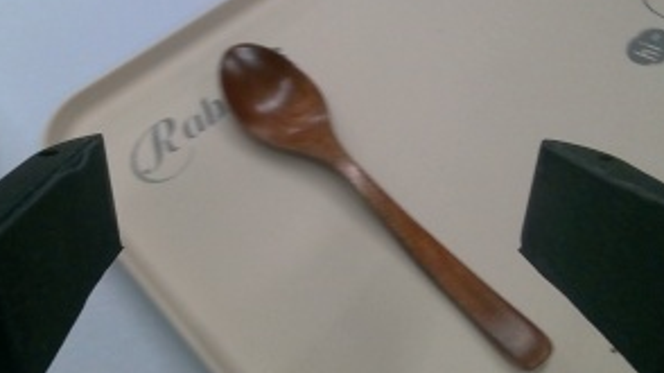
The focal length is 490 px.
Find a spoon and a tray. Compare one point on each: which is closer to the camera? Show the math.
Spoon: at (274, 100), depth ≈ 23.2 cm
Tray: at (488, 21), depth ≈ 27.1 cm
Comparison: 23.2 < 27.1
Answer: spoon
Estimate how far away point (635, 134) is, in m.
0.224
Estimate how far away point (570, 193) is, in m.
0.089
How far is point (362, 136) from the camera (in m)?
0.231
